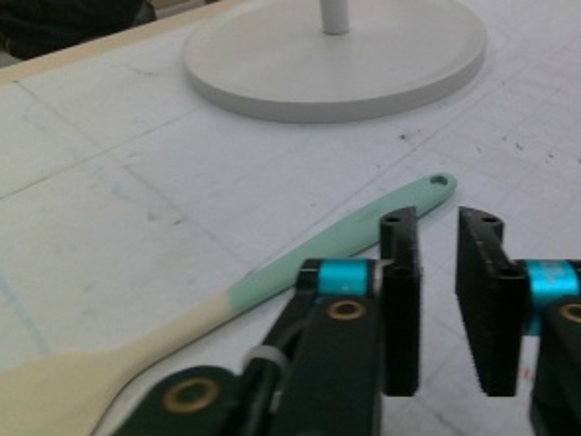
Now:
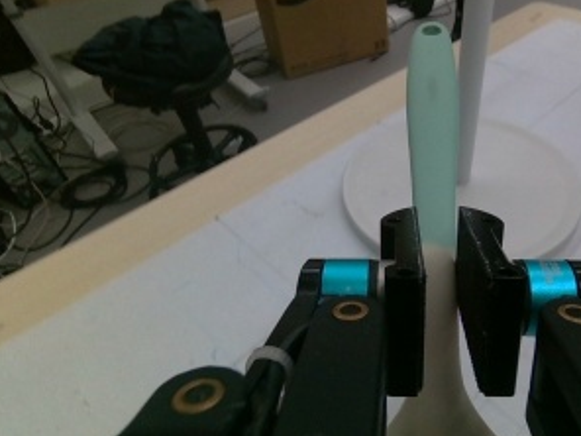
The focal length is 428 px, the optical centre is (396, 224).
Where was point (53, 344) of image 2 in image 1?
out of view
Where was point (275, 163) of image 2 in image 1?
[120, 37]
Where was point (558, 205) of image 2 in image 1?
[453, 47]
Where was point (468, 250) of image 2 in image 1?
on the gripper
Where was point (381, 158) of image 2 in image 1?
[246, 19]
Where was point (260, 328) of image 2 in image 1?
[17, 179]
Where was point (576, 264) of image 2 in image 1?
on the gripper
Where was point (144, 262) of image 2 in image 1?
out of view
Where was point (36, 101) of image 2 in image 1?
out of view
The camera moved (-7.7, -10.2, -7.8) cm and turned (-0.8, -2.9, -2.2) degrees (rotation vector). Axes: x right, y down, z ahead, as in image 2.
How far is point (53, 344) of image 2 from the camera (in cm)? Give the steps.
Same point in image 1: out of view, so can't triangulate
Depth ~ 28.4 cm
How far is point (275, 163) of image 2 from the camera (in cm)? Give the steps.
Same point in image 1: (120, 37)
Lens distortion: small
With the camera's turn undone = (120, 37) rotated by (0.8, 2.9, 2.2) degrees = (155, 26)
Disparity in y = 26 - 163 = -137 px
Pixels from centre = 26 - 224 = -198 px
Depth = (focal length * move down - pixels from centre * move ahead) / disparity = (428 * (-10.2) - (-198) * (-7.8)) / (-137) = (-4365.6 - 1544.4) / (-137) = -5910 / (-137) = 43.1 cm
